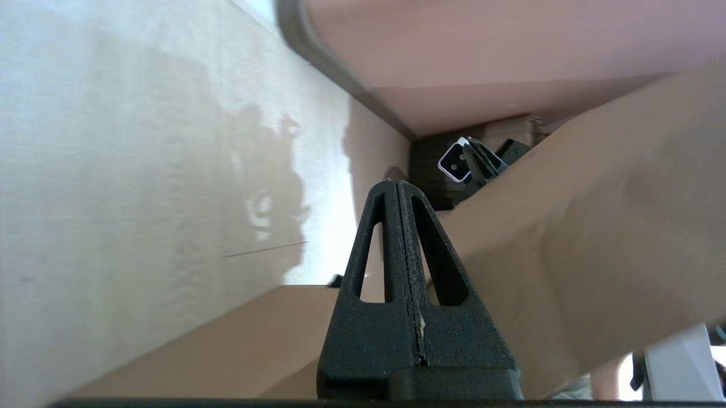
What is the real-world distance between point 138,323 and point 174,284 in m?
0.050

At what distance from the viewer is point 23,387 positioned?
9.75 inches

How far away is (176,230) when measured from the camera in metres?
0.375

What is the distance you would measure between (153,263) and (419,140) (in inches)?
35.54

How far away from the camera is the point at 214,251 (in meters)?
0.422

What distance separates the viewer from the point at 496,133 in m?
0.977

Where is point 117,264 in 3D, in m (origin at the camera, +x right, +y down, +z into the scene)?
(-0.210, 0.049, 0.313)

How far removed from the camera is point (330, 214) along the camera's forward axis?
708mm

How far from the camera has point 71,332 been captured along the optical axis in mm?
276

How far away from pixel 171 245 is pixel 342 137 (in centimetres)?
45.4

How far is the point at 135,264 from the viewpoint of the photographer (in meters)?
0.327

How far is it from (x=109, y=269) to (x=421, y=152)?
941 mm

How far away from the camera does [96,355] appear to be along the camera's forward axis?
0.290 metres

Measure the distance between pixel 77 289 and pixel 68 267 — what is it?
18mm

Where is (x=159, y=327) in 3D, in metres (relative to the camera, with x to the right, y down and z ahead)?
(-0.189, 0.113, 0.342)

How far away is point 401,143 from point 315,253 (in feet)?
1.835

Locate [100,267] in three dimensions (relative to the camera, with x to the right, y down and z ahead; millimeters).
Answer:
(-215, 49, 301)

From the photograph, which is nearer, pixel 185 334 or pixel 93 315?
pixel 93 315

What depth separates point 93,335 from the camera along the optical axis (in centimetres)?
28.9
